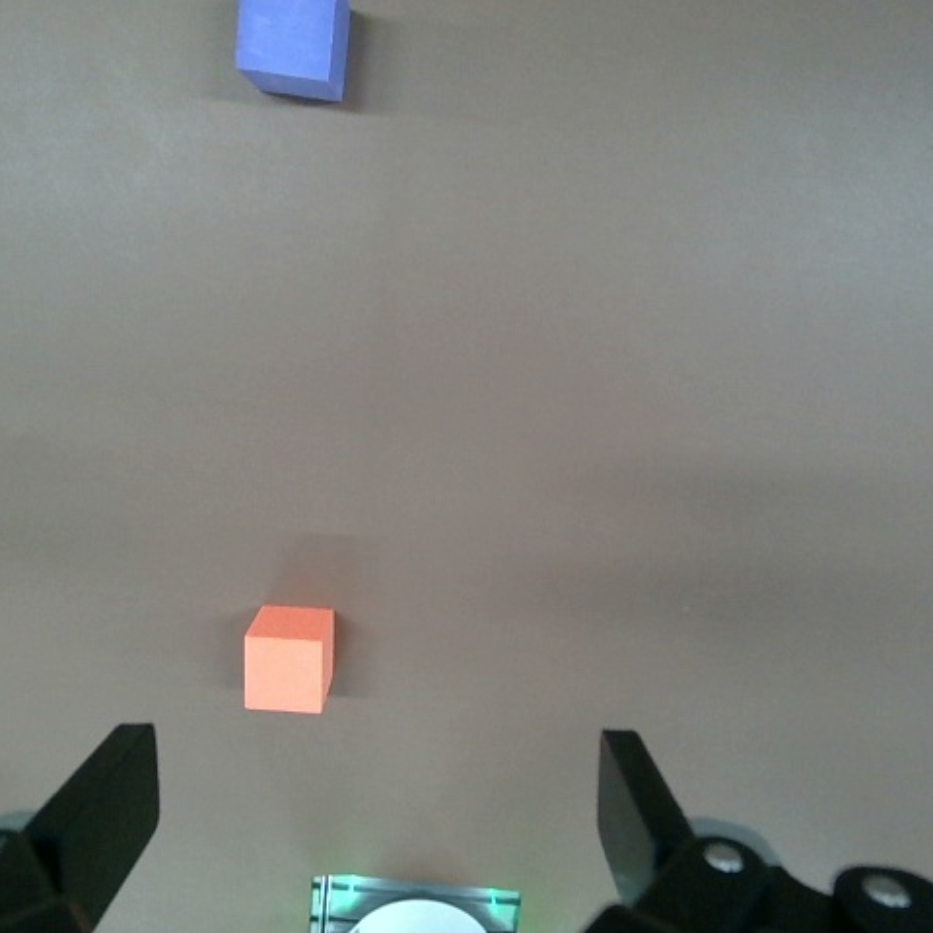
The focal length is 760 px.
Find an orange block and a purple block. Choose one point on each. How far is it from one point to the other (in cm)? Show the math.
Orange block: at (288, 657), depth ≈ 57.9 cm
Purple block: at (294, 41), depth ≈ 46.7 cm
Difference in the image plane ≈ 41.3 cm
Depth difference = 57.9 − 46.7 = 11.2 cm
Distance = √(difference in the image plane² + depth difference²) = √(41.3² + 11.2²) = 42.8 cm
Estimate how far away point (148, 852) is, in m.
0.698
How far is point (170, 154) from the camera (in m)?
0.541
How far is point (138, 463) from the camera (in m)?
0.601
